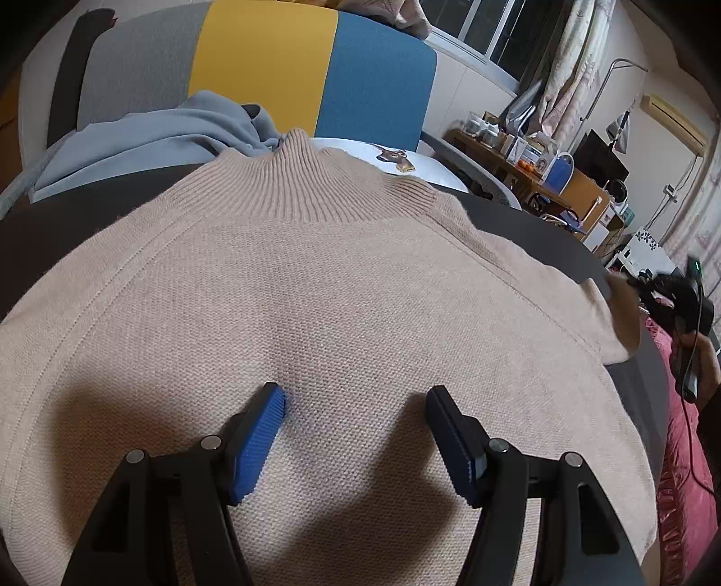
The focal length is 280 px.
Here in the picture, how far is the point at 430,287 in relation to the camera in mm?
180

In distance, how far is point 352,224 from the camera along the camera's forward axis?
20.5 centimetres

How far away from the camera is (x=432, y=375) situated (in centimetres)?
13.3

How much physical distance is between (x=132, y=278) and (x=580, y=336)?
0.368m

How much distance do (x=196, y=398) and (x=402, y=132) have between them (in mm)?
952

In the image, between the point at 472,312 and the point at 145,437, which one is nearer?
the point at 145,437

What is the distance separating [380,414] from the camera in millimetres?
111

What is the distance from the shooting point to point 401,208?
24.2cm

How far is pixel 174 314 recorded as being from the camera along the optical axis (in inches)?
4.40

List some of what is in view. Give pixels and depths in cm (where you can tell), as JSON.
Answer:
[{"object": "white round table", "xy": [406, 162], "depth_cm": 61.9}, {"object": "beige knit sweater", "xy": [325, 289], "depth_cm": 15.1}, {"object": "dark table", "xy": [77, 217]}, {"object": "grey garment", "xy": [149, 140], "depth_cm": 34.2}]

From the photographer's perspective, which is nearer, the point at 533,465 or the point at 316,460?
the point at 533,465

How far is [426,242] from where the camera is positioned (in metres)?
0.218

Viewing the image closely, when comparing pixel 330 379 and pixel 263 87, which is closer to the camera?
pixel 330 379

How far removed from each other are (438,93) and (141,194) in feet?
4.206

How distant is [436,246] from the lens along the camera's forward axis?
219 mm

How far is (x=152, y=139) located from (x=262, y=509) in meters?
0.601

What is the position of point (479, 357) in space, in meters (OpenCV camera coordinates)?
(0.074, 0.026, 0.152)

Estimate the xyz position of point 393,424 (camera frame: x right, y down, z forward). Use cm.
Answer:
(1.6, 4.7, 10.9)
